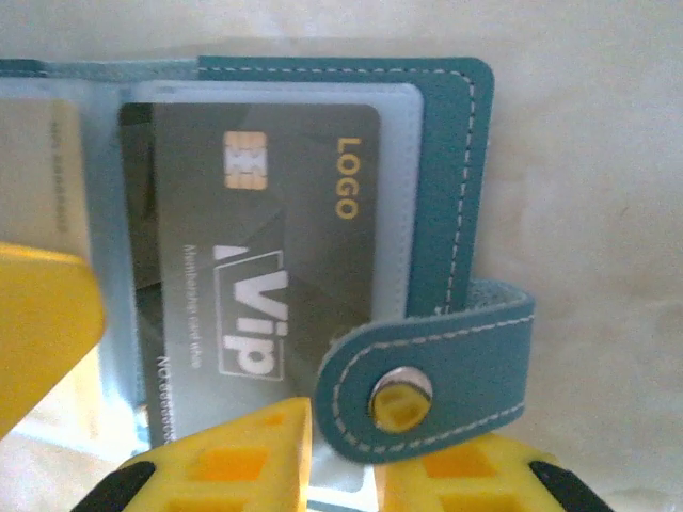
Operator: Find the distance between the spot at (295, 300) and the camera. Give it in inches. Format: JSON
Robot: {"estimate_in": 3.4}
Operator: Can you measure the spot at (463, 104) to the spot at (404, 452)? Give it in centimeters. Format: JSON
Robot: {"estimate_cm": 6.0}
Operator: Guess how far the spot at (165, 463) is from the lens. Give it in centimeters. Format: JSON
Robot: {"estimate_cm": 6.3}
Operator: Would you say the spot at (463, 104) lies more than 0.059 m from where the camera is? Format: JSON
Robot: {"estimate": true}
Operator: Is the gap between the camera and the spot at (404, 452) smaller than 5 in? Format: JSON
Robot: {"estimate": true}
